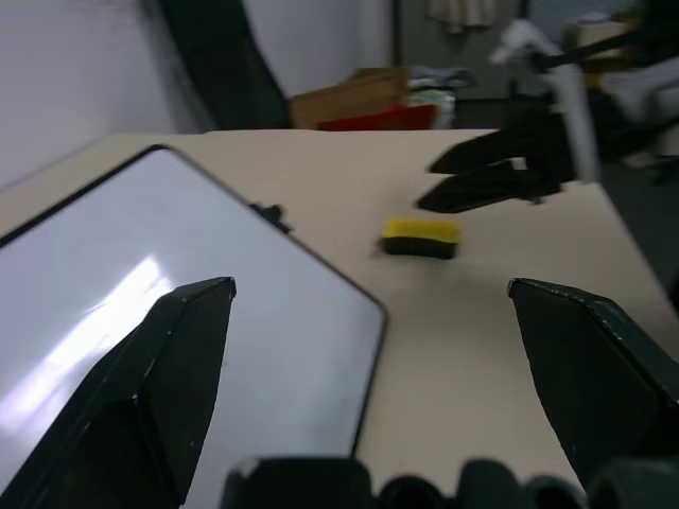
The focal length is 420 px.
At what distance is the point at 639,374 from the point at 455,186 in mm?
244

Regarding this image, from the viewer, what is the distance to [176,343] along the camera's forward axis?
6.7cm

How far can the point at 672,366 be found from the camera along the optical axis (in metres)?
0.062

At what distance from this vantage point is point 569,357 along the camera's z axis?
0.079m

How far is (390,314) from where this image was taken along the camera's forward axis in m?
0.327

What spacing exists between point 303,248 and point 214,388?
0.727ft

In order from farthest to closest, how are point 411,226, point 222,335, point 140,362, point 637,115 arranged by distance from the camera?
point 411,226 > point 637,115 > point 222,335 > point 140,362

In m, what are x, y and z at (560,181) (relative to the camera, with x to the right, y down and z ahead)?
(0.138, -0.047, 0.260)

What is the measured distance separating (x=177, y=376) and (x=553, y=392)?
0.235 feet

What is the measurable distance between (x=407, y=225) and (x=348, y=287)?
0.103 meters

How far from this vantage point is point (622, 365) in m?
0.065

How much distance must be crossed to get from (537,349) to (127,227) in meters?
0.215

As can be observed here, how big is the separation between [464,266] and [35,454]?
1.122 ft

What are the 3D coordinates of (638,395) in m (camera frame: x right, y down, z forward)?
(0.045, 0.021, 0.062)

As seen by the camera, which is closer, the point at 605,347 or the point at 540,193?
the point at 605,347

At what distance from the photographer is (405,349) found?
0.973 feet

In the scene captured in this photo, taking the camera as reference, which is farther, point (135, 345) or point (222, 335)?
point (222, 335)

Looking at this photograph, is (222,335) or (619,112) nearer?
(222,335)

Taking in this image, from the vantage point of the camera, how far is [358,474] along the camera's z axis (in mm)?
55

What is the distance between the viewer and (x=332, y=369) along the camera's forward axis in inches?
10.14

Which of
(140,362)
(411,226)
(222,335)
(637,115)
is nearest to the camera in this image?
(140,362)

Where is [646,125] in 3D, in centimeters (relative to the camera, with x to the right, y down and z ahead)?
(17.5, -7.5, 23.5)

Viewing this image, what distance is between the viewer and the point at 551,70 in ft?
0.778
